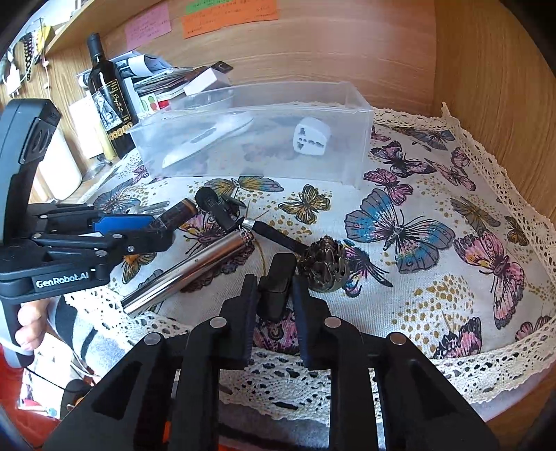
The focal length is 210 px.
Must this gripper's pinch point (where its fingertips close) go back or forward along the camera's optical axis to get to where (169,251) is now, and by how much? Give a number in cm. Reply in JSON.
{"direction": "forward", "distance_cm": 2.5}

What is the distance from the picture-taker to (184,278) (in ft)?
0.414

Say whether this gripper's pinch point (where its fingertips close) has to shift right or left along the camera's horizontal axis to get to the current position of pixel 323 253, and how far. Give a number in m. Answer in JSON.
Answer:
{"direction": "right", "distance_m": 0.026}

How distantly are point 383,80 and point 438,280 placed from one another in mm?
398

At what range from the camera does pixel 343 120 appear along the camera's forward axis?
0.144 m

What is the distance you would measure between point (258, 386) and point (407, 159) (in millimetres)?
269

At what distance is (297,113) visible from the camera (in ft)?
0.487

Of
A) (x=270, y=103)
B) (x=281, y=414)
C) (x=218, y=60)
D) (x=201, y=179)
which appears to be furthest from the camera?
(x=218, y=60)

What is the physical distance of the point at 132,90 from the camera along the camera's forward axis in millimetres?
280

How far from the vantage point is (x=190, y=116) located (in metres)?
0.164

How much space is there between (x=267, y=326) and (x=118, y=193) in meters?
0.256

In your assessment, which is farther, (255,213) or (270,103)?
(270,103)

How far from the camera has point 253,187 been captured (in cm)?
19.4

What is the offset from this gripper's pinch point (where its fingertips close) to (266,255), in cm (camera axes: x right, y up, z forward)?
(-0.5, 1.9, 1.3)

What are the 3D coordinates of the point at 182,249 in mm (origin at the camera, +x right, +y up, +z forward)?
(-69, -15, 154)

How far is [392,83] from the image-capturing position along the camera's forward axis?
0.300 m

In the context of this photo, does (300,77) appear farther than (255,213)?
Yes

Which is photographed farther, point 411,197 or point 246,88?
point 246,88

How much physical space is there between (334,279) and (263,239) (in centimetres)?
6.1

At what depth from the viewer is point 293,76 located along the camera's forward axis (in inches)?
13.60

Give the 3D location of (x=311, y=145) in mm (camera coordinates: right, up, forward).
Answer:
(33, 71, 169)

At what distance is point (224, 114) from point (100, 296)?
18.4 cm

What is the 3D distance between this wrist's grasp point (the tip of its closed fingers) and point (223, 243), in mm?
45

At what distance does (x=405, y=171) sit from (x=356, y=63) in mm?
271

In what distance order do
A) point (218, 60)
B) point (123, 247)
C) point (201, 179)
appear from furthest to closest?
point (218, 60), point (201, 179), point (123, 247)

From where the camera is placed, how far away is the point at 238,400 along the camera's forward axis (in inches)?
3.12

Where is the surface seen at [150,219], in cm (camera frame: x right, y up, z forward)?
(-10.8, 1.0, 16.9)
